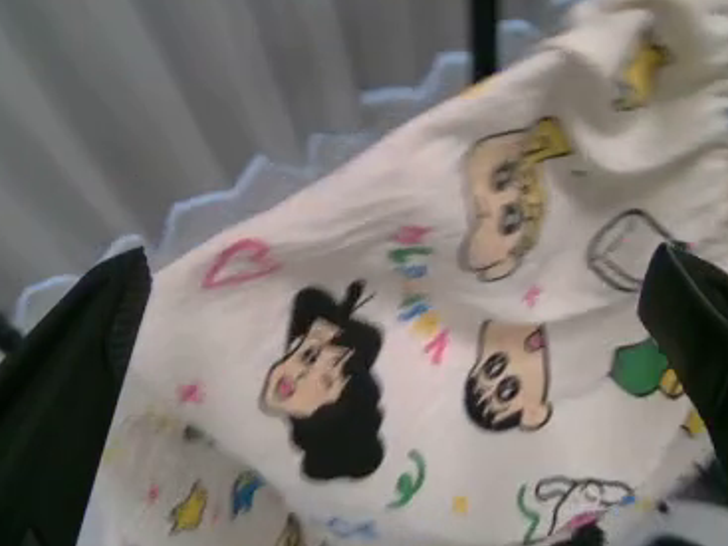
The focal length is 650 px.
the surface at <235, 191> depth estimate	1.62 meters
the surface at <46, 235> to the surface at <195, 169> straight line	0.37 meters
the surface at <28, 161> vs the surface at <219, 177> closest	the surface at <28, 161>
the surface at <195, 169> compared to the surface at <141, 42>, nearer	the surface at <141, 42>
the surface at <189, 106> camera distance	1.40 meters
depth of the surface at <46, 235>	1.43 meters
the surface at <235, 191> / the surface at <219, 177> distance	0.06 meters
